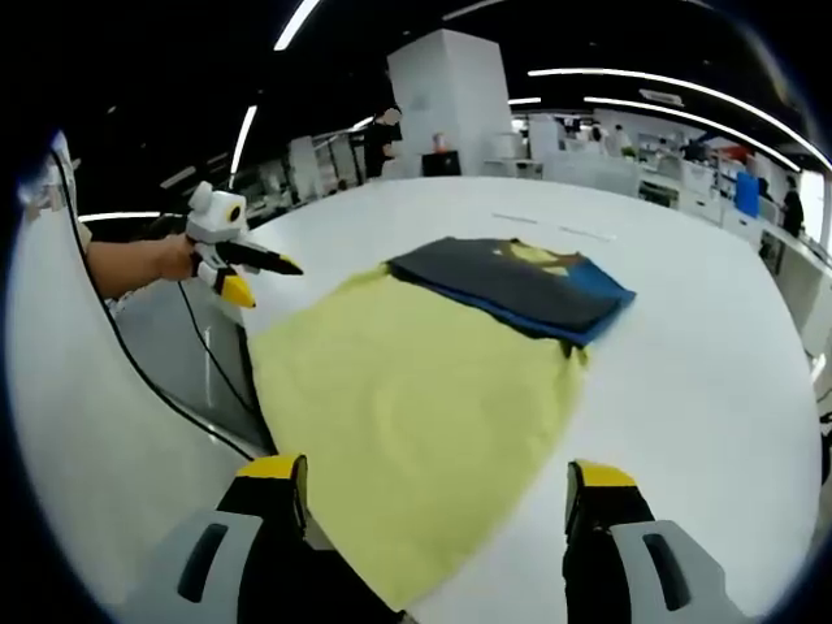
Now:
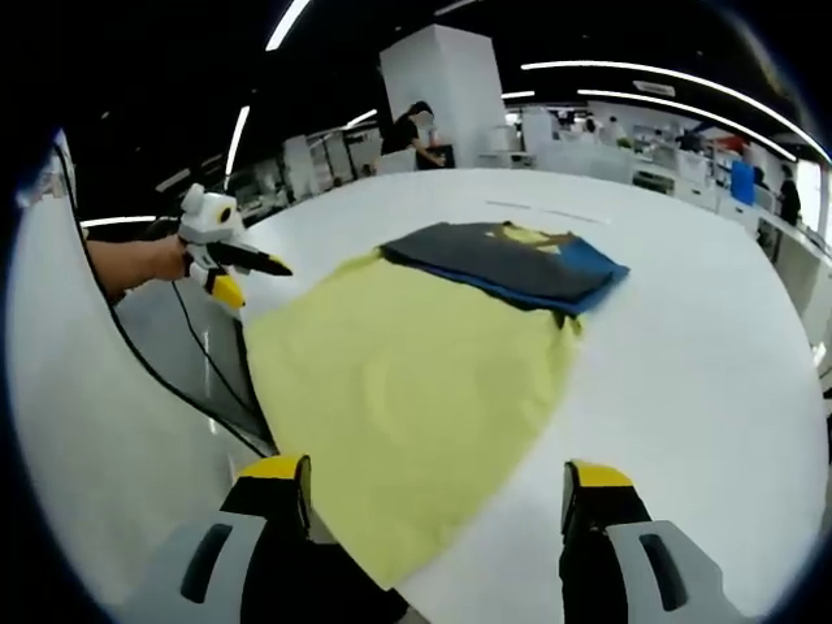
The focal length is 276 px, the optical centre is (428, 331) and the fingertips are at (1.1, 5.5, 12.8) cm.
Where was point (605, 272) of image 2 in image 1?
[612, 298]
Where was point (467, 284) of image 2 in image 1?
[475, 307]
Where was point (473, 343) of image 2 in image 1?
[481, 371]
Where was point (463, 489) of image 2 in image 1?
[469, 515]
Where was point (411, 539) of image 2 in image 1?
[418, 562]
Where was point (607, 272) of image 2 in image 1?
[615, 298]
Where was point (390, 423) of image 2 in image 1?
[397, 446]
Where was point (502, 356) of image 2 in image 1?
[509, 384]
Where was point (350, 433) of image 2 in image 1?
[358, 455]
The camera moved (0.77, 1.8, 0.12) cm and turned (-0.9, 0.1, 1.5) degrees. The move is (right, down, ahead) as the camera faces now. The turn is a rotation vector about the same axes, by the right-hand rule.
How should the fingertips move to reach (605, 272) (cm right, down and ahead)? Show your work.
Same point in image 1: (612, 298)
Lens distortion: too large to triangulate
Estimated depth ≈ 25.9 cm
Right of the camera ≈ 19.8 cm
Down from the camera ≈ -6.6 cm
From the fingertips = (right, down, depth) - fingertips = (19.8, -6.6, 25.9) - (1.1, 5.5, 12.8) = (18.7, -12.1, 13.1) cm
Would closing now pinch that exact spot? no
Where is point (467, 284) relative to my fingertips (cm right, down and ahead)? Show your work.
Same point in image 1: (475, 307)
Lens distortion: too large to triangulate
Estimated depth ≈ 30.1 cm
Right of the camera = (x - centre x) · depth / focal length = (467 - 428) · 30.1 / 276 = 4.3 cm
Down from the camera = (y - centre y) · depth / focal length = (284 - 331) · 30.1 / 276 = -5.1 cm
From the fingertips = (right, down, depth) - fingertips = (4.3, -5.1, 30.1) - (1.1, 5.5, 12.8) = (3.2, -10.6, 17.3) cm
Would closing now pinch that exact spot? no
